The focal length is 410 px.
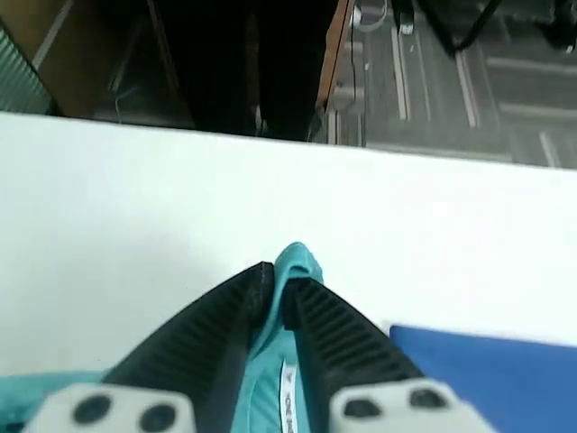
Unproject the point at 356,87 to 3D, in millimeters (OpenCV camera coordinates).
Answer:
(203, -446, 1408)

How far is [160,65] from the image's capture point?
54.83 inches

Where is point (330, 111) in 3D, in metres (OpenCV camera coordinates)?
(0.108, -0.349, 1.346)

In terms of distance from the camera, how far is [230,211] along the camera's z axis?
13.17 inches

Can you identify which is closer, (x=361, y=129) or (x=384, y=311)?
(x=384, y=311)

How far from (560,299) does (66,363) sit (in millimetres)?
362

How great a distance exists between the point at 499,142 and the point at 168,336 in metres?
1.440

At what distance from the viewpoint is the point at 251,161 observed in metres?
0.359

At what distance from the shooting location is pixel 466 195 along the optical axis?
0.357m

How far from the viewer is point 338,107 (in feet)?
4.447

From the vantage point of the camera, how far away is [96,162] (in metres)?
0.348

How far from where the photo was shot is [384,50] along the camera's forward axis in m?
1.515

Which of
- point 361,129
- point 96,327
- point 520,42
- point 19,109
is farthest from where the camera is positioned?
point 520,42

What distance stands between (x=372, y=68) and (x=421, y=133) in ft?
1.068

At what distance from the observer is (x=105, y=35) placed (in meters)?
1.329

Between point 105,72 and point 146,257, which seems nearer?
point 146,257

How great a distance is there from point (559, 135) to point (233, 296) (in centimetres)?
156.7

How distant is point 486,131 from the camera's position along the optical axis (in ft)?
4.436

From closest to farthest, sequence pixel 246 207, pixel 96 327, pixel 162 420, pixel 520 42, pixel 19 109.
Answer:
pixel 162 420, pixel 96 327, pixel 246 207, pixel 19 109, pixel 520 42

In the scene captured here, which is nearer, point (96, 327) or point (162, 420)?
point (162, 420)

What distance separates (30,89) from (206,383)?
1172 mm

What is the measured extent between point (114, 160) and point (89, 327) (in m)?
0.143

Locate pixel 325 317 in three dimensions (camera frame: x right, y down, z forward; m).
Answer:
(0.007, 0.026, 0.105)
